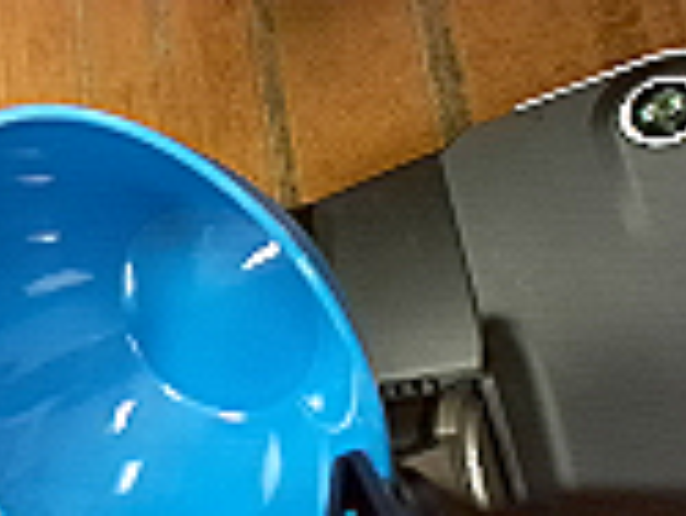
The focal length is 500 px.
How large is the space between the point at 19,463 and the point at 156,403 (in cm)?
5.0

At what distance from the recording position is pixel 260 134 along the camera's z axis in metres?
0.962

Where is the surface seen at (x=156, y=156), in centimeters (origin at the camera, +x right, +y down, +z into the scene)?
(-5.5, -3.0, 14.1)

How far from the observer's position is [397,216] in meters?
0.568

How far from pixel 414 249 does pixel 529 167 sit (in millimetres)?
142

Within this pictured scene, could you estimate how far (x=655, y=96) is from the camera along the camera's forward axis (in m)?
0.403

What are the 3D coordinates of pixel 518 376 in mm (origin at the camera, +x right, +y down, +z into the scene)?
(142, 97, 421)

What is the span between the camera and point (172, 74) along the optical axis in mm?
1101

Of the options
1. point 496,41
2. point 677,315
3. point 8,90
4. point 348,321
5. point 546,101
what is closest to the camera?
point 348,321

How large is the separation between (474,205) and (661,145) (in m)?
0.146

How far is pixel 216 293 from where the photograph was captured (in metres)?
0.183

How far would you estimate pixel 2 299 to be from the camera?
166mm

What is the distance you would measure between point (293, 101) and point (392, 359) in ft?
1.912

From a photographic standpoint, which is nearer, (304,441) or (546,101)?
(304,441)

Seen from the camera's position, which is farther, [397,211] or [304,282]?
[397,211]

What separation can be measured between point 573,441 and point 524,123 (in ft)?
0.894

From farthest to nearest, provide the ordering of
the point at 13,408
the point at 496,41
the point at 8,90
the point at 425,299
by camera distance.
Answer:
the point at 8,90 → the point at 496,41 → the point at 425,299 → the point at 13,408

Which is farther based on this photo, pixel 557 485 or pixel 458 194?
pixel 458 194

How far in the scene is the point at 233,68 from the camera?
1.006 metres

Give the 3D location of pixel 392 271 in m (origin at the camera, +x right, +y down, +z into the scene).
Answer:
(0.053, 0.015, 0.553)

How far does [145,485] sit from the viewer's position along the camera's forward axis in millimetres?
177

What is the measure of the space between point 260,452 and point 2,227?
120 millimetres

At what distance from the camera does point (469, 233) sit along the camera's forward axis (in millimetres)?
476
